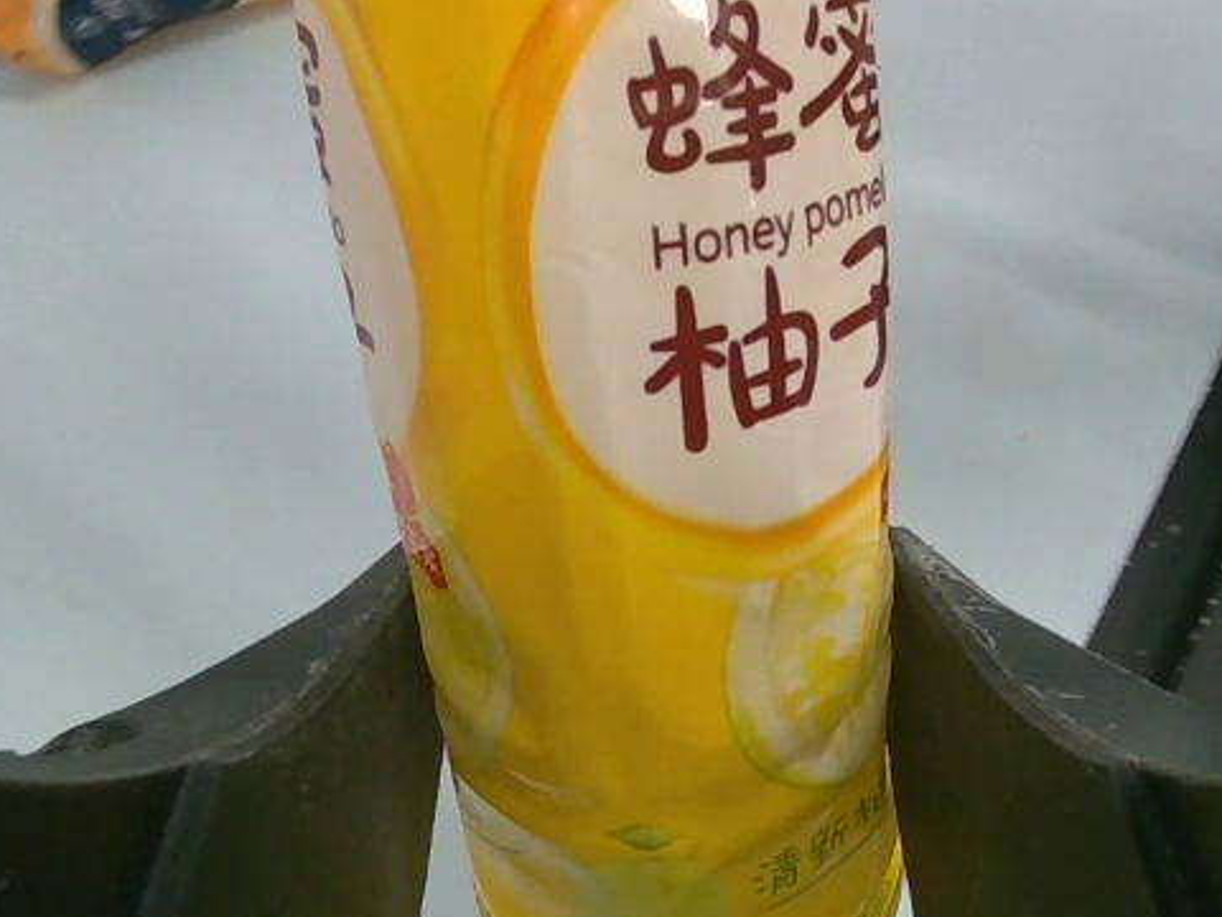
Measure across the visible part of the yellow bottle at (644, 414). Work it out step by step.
True size ~ 5.0 cm
Opposite edges: (380, 438), (884, 393)
Apparent size = sqrt((884 - 380)**2 + (438 - 393)**2) = 506 px
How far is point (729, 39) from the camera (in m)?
0.079
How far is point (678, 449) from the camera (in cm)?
9.0
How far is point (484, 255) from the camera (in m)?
0.083
